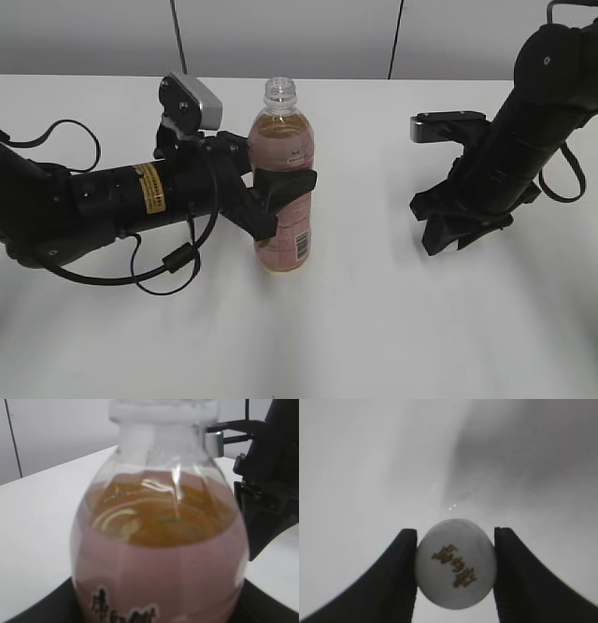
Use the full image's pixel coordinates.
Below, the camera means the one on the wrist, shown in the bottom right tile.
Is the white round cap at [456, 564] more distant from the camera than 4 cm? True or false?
True.

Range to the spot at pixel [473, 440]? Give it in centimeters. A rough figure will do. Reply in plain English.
14 cm from the camera.

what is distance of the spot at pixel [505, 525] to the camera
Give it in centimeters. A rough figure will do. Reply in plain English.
About 15 cm from the camera.

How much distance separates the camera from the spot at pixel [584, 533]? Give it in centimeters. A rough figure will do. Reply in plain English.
Approximately 14 cm.

